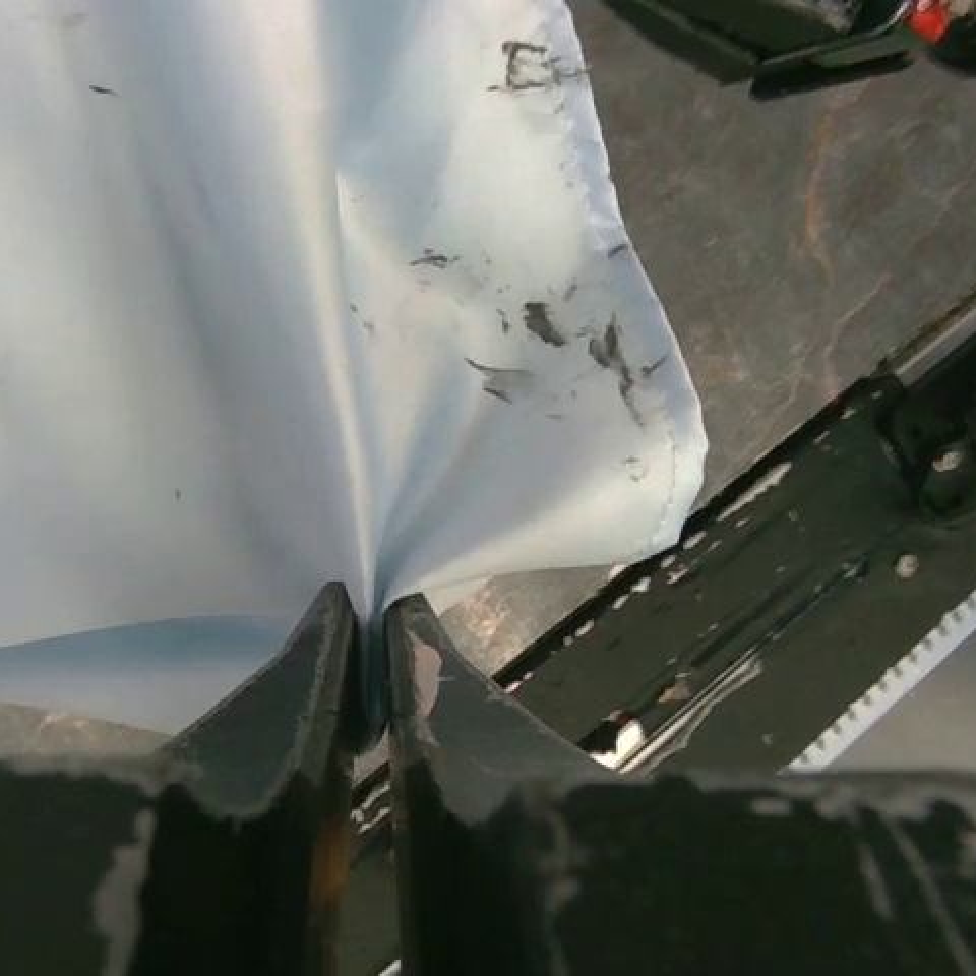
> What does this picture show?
A dark two-fingered gripper pinches the edge of a pale, shiny cloth with black marks, above a brownish-grey stone-like surface with dark metal equipment to the right.
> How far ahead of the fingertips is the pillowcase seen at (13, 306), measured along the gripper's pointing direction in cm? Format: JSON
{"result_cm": 8.6}
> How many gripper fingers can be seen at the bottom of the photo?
Two fingers
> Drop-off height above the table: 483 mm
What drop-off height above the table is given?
483 mm
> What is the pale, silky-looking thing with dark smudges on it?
It is a piece of smooth fabric with a stitched hem.
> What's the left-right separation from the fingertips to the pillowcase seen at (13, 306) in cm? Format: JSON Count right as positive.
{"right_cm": -8.4}
